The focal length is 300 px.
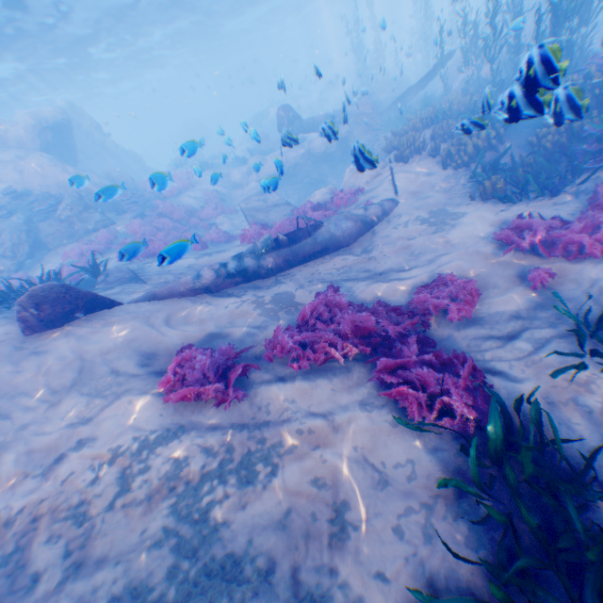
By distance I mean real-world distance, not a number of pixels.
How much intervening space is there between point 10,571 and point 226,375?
328cm

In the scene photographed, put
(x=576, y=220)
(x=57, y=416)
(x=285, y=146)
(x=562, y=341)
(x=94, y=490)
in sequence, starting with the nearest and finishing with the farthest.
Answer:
1. (x=94, y=490)
2. (x=562, y=341)
3. (x=57, y=416)
4. (x=576, y=220)
5. (x=285, y=146)

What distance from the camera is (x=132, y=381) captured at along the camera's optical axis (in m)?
5.28

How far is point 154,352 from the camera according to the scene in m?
5.84

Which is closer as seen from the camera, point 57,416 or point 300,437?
point 300,437

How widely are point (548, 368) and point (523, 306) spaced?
4.43 feet

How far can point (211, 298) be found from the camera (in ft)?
24.8

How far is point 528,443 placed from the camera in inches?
132

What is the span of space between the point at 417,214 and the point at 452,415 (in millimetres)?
6763

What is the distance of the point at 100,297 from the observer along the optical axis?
267 inches

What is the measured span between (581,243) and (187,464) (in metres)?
7.39

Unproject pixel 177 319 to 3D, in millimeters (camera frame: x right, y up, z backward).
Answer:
(-2742, -407, -6672)

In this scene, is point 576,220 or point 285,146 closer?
point 576,220

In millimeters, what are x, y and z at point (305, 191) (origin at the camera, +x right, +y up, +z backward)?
(322, 8339, -22906)

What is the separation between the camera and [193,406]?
4.84 metres

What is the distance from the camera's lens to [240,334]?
618 centimetres

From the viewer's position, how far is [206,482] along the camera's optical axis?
13.0 feet

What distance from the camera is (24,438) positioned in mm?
4805

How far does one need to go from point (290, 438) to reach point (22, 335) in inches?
246

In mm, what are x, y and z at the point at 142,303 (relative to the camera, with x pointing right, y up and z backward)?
(-3824, -57, -7262)

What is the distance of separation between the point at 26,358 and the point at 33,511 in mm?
3172

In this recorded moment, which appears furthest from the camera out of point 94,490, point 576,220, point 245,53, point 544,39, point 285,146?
point 245,53

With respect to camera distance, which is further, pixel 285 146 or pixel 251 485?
pixel 285 146
